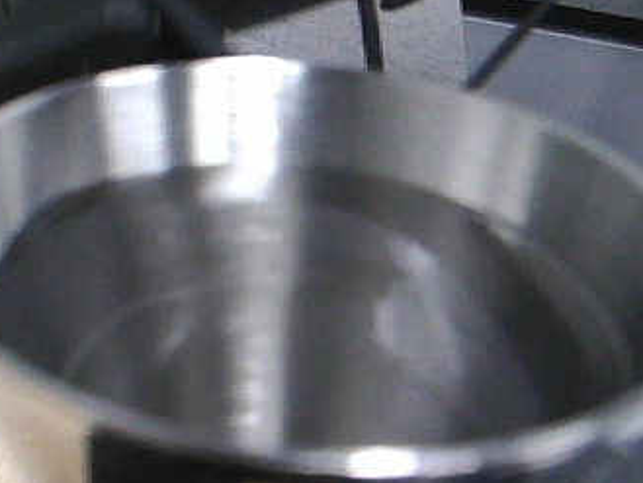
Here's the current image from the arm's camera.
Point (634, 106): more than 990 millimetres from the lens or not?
nope
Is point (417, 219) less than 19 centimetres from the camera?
yep
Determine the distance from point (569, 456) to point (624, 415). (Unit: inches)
0.3 inches
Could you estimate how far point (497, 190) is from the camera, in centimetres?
10.7 centimetres
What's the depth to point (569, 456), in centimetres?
6.3 centimetres
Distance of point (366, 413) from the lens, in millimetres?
117 millimetres
